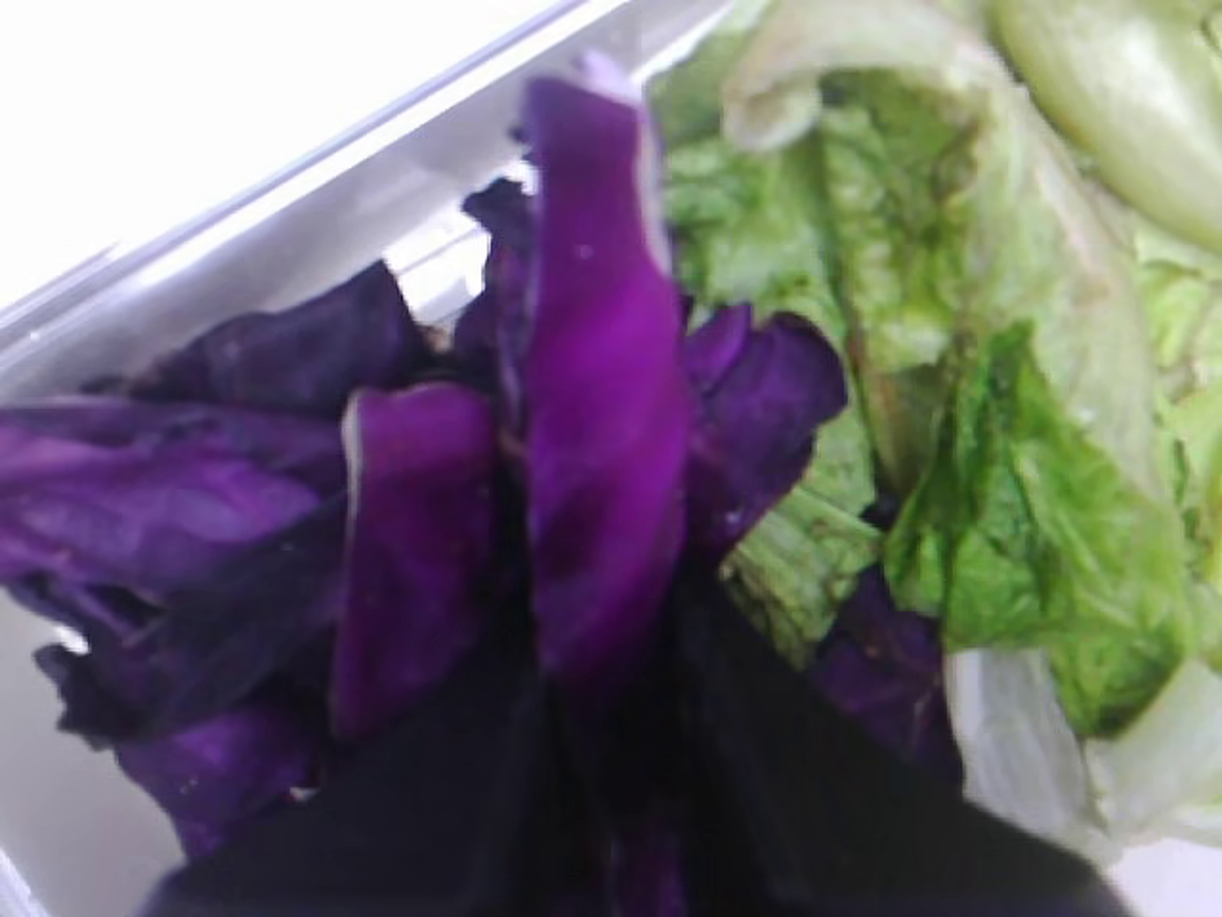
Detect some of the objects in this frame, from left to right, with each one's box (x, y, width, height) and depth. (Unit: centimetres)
- green lettuce leaf: [647, 0, 126, 147]; 9.7 cm
- green lettuce leaf: [722, 0, 445, 499]; 10.0 cm
- green lettuce leaf: [886, 325, 317, 411]; 11.0 cm
- green lettuce leaf: [945, 650, 176, 215]; 11.8 cm
- green lettuce leaf: [1085, 661, 137, 183]; 11.3 cm

